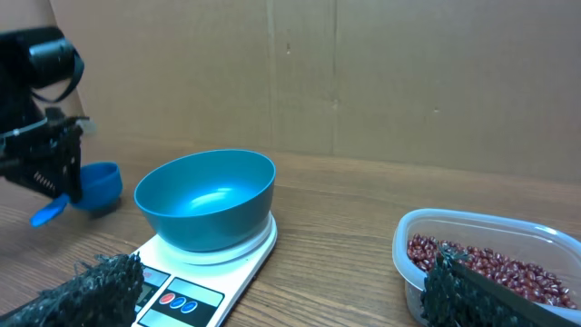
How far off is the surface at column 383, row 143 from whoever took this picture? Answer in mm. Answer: 599mm.
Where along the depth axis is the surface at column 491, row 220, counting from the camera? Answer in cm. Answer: 30.1cm.
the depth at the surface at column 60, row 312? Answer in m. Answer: 0.061m.
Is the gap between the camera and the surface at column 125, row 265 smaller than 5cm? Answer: No.
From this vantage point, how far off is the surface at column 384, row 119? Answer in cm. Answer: 58.1cm.
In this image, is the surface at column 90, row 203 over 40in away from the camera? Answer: No.
